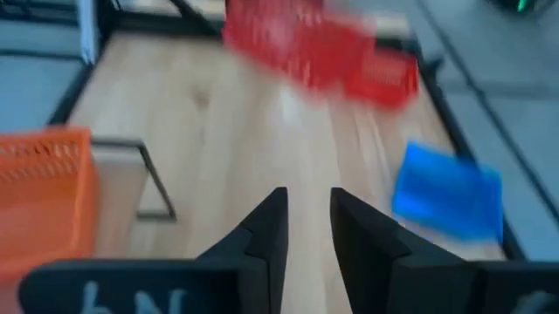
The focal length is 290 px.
Question: sideways move needed to align with the orange basket at (47,167) in cm?
Answer: 22.7 left

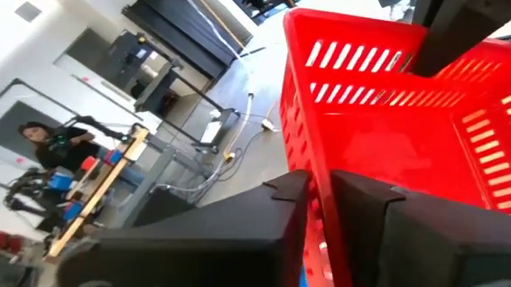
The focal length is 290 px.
Question: sideways move needed to align with the red basket at (462,135) in cm?
Answer: 11.1 right

